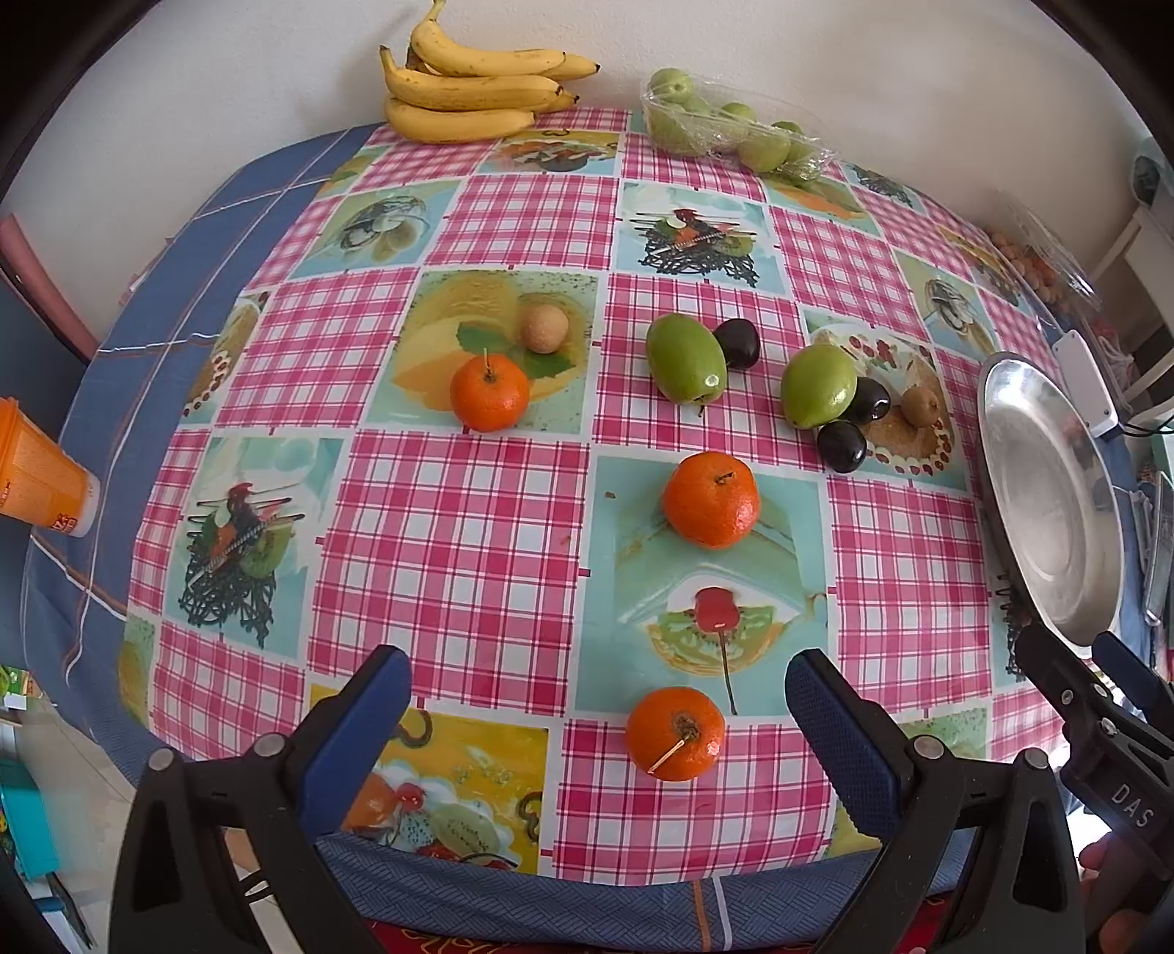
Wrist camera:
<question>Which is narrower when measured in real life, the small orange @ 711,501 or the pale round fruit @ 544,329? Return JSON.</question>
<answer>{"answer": "pale round fruit"}</answer>
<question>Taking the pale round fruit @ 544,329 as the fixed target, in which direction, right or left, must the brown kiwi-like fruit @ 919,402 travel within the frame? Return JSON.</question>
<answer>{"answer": "left"}</answer>
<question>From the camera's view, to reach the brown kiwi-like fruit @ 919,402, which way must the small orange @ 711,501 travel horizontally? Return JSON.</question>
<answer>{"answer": "right"}</answer>
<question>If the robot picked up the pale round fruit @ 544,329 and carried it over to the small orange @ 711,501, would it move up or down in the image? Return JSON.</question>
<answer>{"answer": "down"}</answer>
